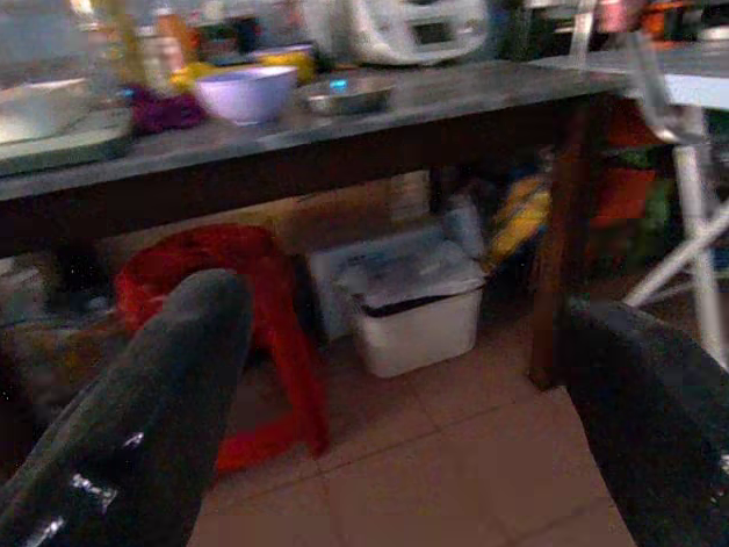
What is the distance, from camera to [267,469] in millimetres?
993

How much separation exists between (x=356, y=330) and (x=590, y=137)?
652mm

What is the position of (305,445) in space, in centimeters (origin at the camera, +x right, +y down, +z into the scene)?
(-12.8, 37.7, 103.5)

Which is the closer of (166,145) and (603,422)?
(603,422)

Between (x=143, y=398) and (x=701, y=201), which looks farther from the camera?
(x=701, y=201)

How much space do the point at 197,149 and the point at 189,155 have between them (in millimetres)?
14

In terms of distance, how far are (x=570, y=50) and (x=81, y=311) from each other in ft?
3.906

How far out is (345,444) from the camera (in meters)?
1.028

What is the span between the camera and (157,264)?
33.77 inches

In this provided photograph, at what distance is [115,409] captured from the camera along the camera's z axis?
2.36 inches

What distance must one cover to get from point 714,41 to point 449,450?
0.991 m

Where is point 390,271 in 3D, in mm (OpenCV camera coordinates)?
(64, -6, 1143)

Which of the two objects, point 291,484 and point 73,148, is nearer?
point 73,148

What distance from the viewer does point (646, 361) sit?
7.1 cm

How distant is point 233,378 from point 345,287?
3.328ft

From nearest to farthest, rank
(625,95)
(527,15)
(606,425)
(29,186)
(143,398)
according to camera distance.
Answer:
(143,398), (606,425), (29,186), (625,95), (527,15)

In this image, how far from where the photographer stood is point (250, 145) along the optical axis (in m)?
0.577

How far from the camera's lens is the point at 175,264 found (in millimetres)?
860

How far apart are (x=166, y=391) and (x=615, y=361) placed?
70 mm

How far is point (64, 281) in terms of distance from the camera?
3.251ft

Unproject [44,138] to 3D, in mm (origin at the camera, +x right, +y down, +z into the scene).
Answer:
(-405, -171, 599)

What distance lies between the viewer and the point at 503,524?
84.9cm

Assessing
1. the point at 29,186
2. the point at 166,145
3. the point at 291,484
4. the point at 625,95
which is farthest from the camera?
the point at 291,484
